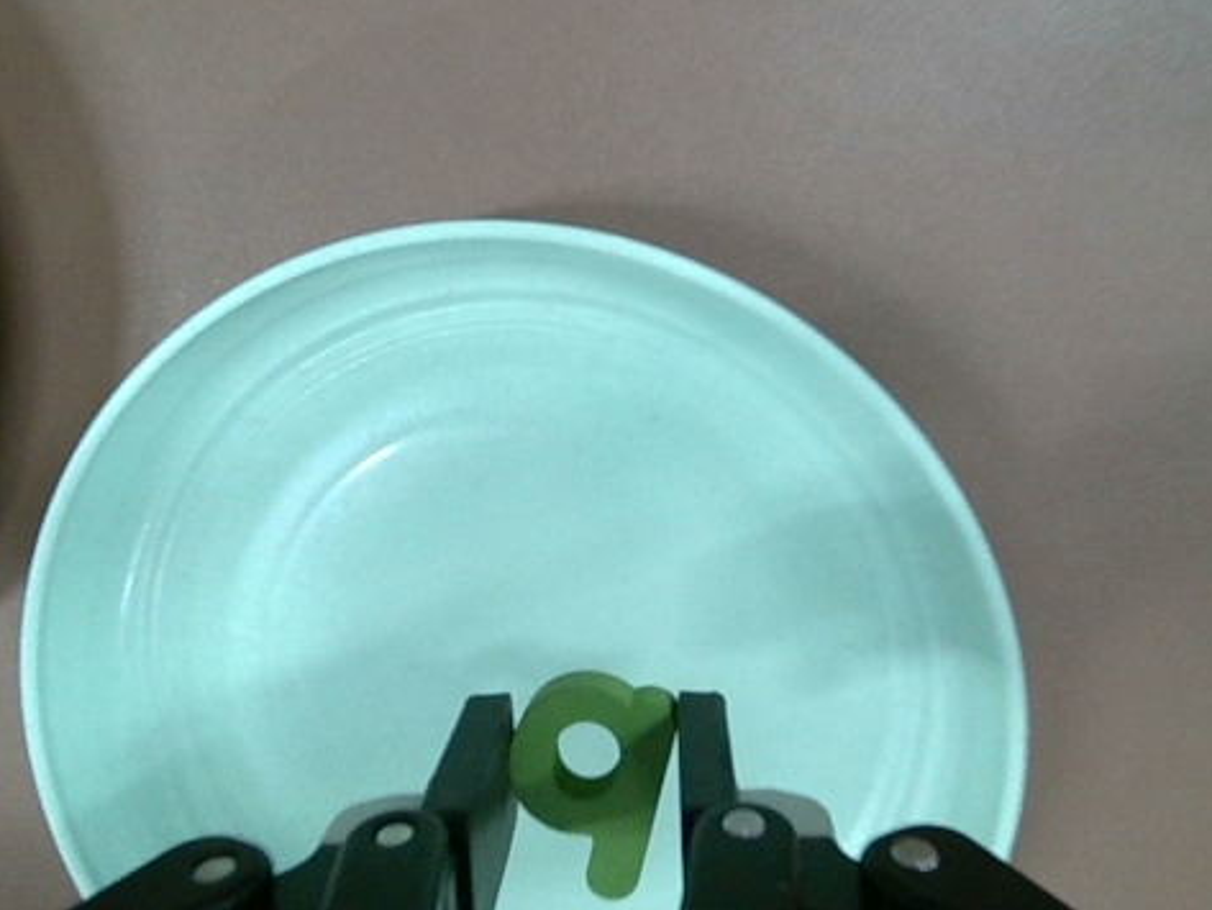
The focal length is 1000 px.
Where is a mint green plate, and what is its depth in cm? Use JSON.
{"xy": [457, 457], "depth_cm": 20.7}
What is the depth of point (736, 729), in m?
0.210
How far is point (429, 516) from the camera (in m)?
0.210
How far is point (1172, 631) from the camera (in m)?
0.208
